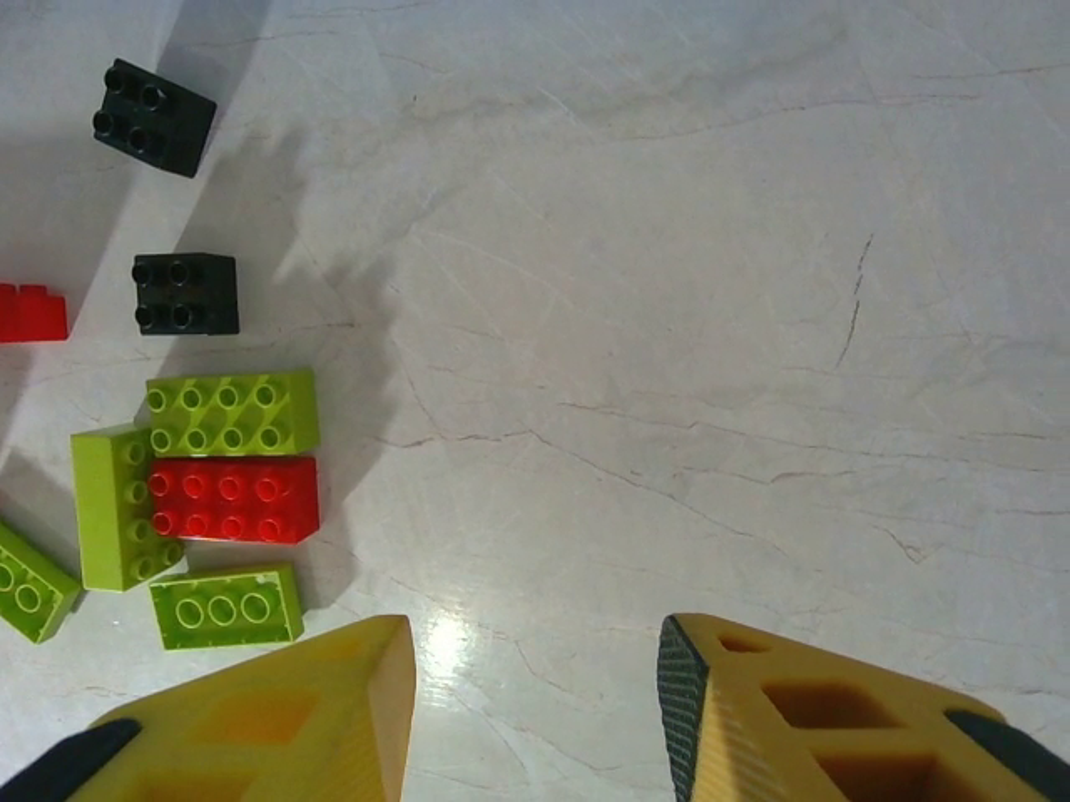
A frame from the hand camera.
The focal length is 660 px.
Input: From the image, estimate how long the red studded rectangular brick @ 243,500 really is. In inches, please. Leave out the unit.
Output: 2.6
Input: From the image, estimate how long the lime eight-stud brick @ 261,413 really is. In inches, please. Leave out the unit.
Output: 2.6
Input: What's the grasp width for the lime eight-stud brick @ 261,413? In inches, please. Leave out the unit.
Output: 1.2
Input: What's the distance between the red studded rectangular brick @ 243,500 and the short lime brick @ 251,605? In inches, please. Leave out the unit.
Output: 2.0
Input: The red studded rectangular brick @ 243,500 — how wide is it in reality? In inches, please. Leave out the unit.
Output: 1.3
Input: Please tell me the depth of the red studded rectangular brick @ 243,500 as seen from the camera. In inches, please. Leave out the unit.
Output: 10.2
Input: Range to the short lime brick @ 251,605? In inches, please. Leave out the unit.
Output: 10.8
